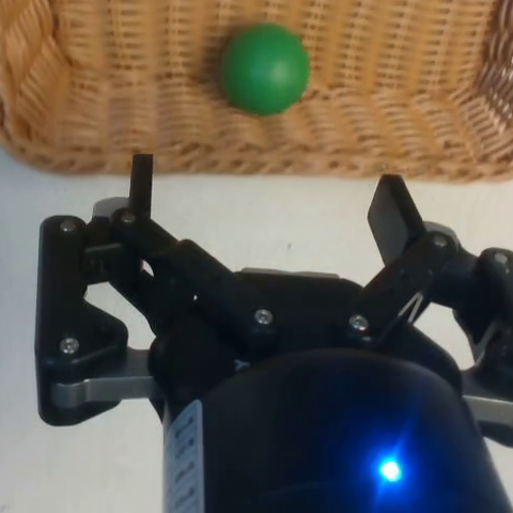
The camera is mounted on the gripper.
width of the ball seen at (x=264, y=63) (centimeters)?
4 centimeters.

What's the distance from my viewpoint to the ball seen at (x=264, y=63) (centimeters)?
32 centimeters.

